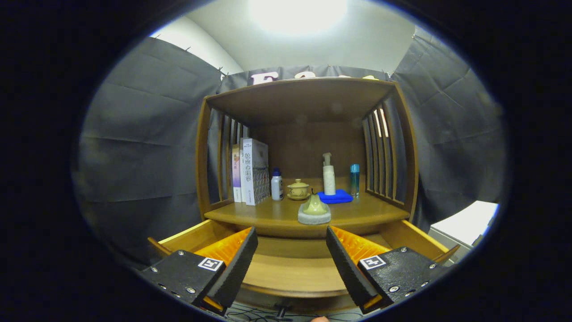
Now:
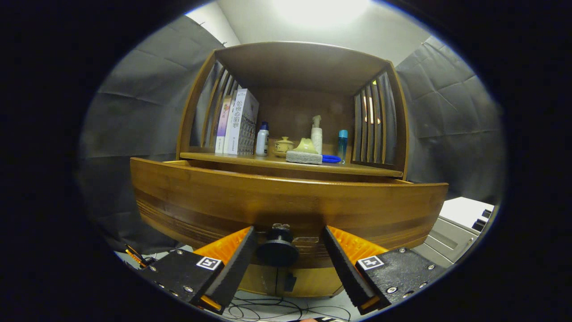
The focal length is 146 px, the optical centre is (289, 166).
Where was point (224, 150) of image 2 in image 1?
[242, 200]
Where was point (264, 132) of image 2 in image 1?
[277, 179]
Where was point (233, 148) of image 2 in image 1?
[250, 200]
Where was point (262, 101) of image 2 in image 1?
[270, 141]
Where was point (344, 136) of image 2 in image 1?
[355, 170]
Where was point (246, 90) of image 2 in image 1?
[250, 140]
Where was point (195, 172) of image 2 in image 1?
hidden
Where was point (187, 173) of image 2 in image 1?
hidden
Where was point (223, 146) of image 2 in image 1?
[241, 197]
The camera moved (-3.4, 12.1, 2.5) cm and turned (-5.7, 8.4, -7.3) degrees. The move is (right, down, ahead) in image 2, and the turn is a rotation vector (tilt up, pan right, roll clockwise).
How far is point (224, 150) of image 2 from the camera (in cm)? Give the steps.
In image 1: (242, 200)
Lens distortion: too large to triangulate
Depth ~ 45.5 cm
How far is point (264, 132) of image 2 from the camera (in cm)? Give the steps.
In image 1: (277, 179)
Lens distortion: too large to triangulate
Depth ~ 49.3 cm
